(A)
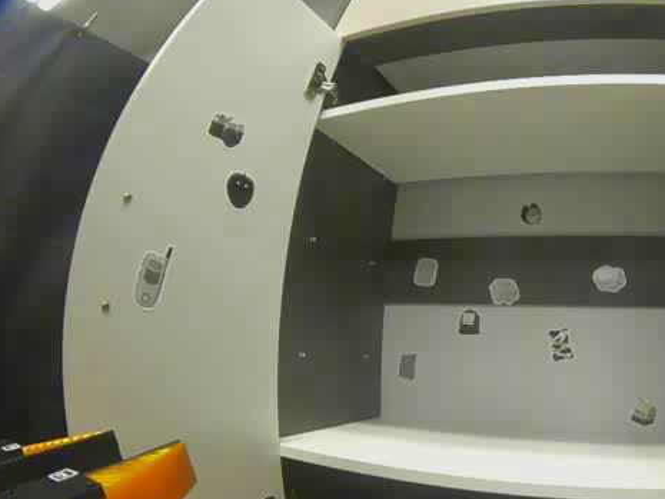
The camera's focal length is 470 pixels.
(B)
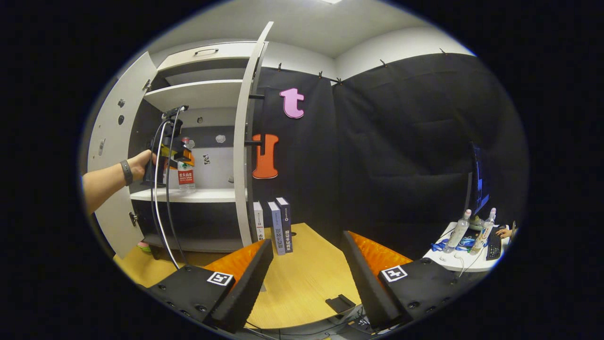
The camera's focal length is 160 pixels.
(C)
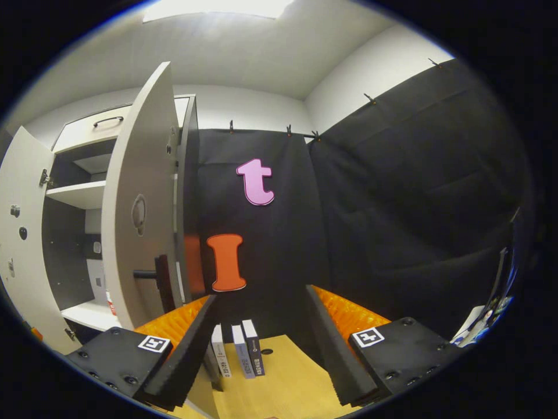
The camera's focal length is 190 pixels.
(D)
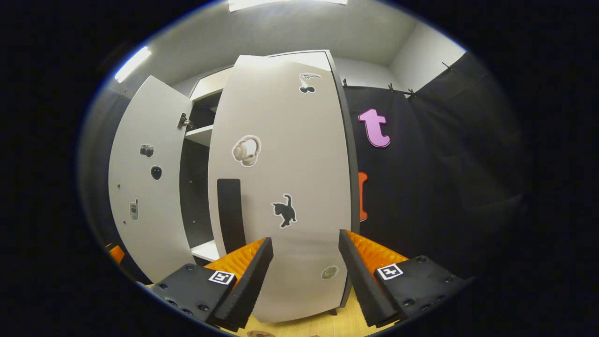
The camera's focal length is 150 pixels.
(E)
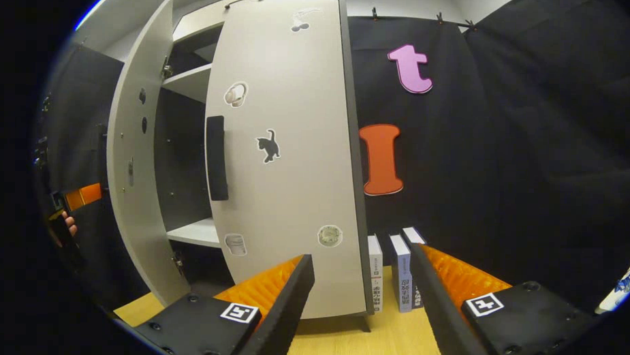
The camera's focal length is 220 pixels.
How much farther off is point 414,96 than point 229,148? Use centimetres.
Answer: ~38.8 cm
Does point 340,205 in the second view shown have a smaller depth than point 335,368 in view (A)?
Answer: Nope
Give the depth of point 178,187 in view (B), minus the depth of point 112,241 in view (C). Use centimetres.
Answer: 48.9 cm
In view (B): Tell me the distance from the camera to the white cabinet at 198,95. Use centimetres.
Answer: ~42.7 cm
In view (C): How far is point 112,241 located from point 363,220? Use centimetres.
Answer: ~92.4 cm
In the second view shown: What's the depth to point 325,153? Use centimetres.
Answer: ~105.9 cm
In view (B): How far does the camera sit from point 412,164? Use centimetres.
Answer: ~72.5 cm
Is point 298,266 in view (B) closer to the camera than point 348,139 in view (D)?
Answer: Nope
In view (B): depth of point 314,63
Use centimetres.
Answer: ~157.7 cm
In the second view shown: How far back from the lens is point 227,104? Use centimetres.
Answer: ~60.4 cm
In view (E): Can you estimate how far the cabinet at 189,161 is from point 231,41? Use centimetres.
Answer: ~43.1 cm
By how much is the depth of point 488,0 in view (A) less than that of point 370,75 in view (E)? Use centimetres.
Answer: 26.7 cm
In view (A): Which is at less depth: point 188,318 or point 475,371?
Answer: Point 188,318
